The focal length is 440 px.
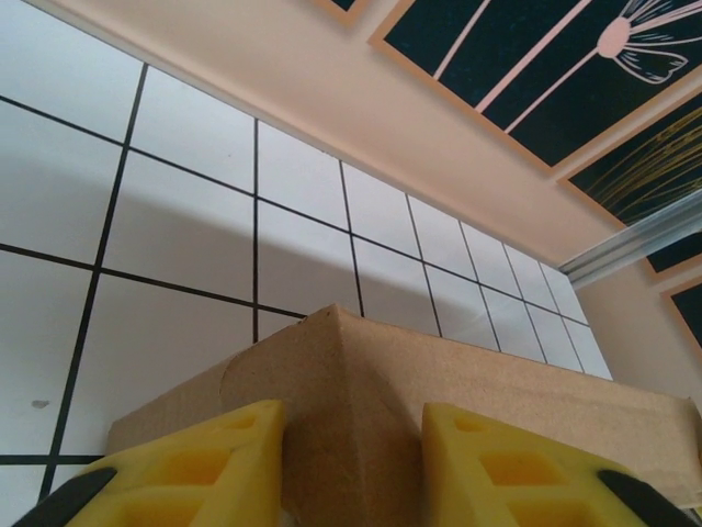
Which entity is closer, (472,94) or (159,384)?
(159,384)

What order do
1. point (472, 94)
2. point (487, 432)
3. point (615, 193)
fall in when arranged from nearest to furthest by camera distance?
1. point (487, 432)
2. point (472, 94)
3. point (615, 193)

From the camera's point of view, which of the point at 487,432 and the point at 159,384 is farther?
the point at 159,384

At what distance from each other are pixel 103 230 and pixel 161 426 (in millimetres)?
156

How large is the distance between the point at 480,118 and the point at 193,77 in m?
0.307

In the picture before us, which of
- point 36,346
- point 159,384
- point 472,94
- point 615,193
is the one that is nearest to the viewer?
point 36,346

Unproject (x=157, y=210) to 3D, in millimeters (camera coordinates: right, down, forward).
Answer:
(-127, -37, 287)

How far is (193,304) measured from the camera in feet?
0.887

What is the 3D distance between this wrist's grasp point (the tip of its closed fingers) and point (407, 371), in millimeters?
16

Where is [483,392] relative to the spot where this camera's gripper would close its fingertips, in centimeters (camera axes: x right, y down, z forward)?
(3.4, 0.0, 2.2)

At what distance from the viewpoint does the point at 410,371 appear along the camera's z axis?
9.9 cm

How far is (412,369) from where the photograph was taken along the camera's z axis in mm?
100

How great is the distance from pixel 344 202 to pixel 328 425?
1.173ft

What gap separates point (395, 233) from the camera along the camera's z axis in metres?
0.460

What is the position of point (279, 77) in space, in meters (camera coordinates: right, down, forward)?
(-0.067, -0.182, 0.416)

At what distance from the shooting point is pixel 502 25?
15.85 inches

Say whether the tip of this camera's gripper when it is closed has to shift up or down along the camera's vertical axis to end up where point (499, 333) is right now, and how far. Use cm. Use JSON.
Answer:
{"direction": "down", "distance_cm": 4.3}

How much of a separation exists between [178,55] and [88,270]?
0.764 ft

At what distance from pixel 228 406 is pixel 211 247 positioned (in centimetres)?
20.6

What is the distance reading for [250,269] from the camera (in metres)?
0.313

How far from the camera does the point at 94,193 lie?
10.42 inches

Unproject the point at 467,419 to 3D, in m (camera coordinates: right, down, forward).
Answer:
(0.022, 0.029, 0.081)

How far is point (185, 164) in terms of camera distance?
323 mm

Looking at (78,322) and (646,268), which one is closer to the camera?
(78,322)

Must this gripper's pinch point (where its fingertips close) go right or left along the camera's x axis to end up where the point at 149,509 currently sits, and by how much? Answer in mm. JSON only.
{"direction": "left", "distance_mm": 29}

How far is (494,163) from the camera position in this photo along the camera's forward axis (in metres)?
0.552

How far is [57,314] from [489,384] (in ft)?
0.696
